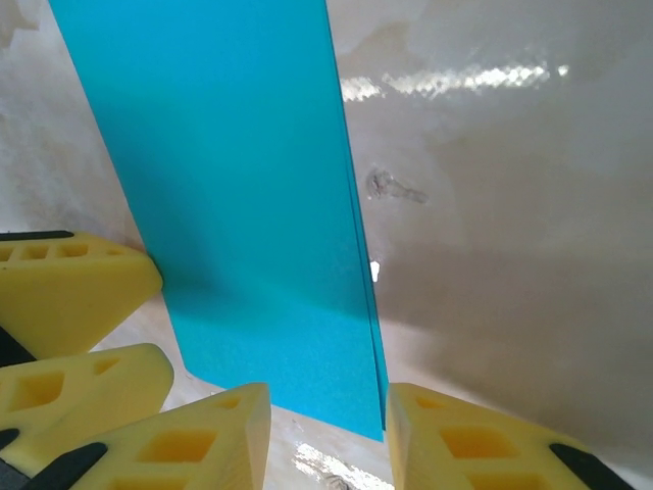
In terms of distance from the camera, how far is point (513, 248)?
0.253ft

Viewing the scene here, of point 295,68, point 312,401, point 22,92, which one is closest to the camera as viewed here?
point 295,68

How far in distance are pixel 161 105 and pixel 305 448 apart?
4.90 inches

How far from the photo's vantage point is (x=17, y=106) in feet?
0.546

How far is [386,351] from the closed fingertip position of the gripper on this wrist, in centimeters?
2.1

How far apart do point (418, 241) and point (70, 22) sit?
0.129 metres

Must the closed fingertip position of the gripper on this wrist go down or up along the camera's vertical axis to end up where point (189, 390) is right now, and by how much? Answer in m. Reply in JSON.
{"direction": "down", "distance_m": 0.028}

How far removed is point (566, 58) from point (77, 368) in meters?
0.124

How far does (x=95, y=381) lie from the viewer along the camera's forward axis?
9.8 cm

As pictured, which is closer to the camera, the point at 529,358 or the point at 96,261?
the point at 529,358

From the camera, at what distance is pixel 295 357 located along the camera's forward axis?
0.127 metres

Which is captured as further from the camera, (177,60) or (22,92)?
(22,92)

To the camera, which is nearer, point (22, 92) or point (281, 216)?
point (281, 216)

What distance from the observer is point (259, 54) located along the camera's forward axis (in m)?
0.092

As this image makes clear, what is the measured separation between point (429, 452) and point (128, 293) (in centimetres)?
12.0

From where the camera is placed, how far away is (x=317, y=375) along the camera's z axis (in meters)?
0.124

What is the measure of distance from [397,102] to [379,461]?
0.346 ft

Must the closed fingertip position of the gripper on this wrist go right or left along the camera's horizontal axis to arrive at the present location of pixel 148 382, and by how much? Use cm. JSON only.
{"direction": "left", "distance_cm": 4.9}

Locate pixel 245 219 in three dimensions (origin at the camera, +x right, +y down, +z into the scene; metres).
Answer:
(-0.024, -0.009, 0.116)

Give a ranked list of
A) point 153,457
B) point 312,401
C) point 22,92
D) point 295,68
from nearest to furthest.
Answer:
point 153,457 → point 295,68 → point 312,401 → point 22,92

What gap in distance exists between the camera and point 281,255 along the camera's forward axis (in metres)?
0.113

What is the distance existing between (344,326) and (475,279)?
1.58 inches

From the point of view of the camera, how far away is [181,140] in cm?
11.8

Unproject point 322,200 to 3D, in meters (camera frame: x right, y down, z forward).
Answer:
(-0.001, -0.012, 0.098)

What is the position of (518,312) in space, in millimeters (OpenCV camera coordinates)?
(39, 13, 81)

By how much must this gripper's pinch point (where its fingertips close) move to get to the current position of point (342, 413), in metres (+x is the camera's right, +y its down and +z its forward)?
(0.004, 0.016, 0.031)

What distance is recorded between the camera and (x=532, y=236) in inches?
2.93
